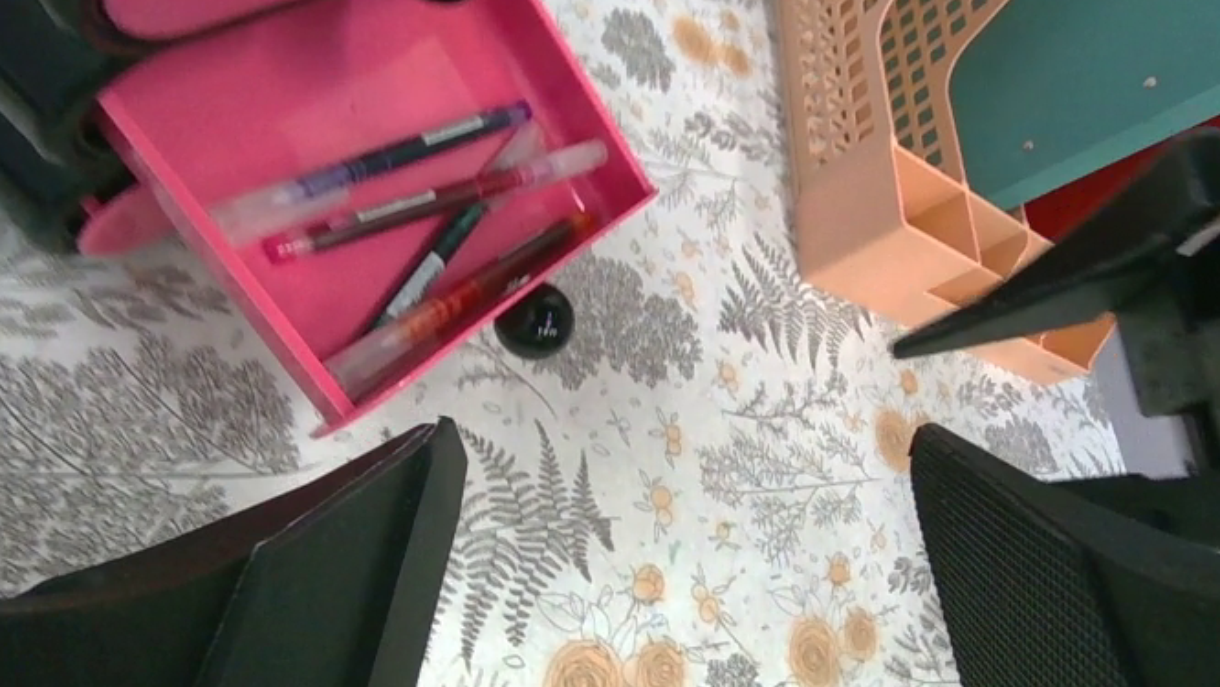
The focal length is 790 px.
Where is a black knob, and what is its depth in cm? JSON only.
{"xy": [537, 323], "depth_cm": 29.0}
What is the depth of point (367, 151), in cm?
28.0
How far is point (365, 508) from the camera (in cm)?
10.5
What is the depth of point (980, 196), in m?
0.609
